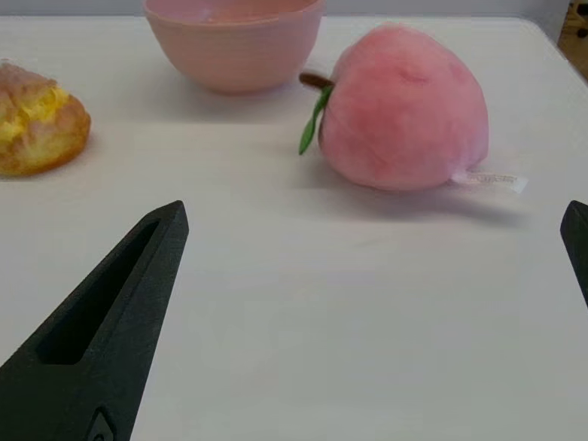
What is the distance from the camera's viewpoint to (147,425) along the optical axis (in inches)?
7.82

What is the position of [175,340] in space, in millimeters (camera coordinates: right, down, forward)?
(-56, 57, 232)

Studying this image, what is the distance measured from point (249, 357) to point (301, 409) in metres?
0.036

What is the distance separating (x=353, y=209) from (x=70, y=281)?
6.54 inches

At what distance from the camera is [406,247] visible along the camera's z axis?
0.899ft

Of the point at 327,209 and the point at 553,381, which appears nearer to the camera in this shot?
the point at 553,381

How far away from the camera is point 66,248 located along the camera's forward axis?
0.289 metres

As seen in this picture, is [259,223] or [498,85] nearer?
[259,223]

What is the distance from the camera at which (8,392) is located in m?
0.074

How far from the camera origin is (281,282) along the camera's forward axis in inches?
10.13

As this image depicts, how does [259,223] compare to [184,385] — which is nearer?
[184,385]

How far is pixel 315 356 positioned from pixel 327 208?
0.365 ft

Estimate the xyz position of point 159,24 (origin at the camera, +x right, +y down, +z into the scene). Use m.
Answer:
(-0.103, -0.151, 0.387)

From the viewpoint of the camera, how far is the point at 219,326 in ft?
0.777

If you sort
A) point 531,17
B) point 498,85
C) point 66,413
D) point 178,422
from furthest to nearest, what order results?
1. point 531,17
2. point 498,85
3. point 178,422
4. point 66,413

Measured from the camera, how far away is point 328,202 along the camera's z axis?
1.022 ft

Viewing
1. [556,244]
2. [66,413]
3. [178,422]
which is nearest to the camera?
[66,413]

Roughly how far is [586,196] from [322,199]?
0.561ft

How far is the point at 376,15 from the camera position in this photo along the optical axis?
60.4 cm

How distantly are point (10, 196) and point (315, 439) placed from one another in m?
0.263

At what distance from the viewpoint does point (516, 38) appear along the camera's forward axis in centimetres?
53.5

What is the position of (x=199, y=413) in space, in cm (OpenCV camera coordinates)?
(-3.9, 8.0, 20.1)

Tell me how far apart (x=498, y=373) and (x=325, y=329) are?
3.16 inches
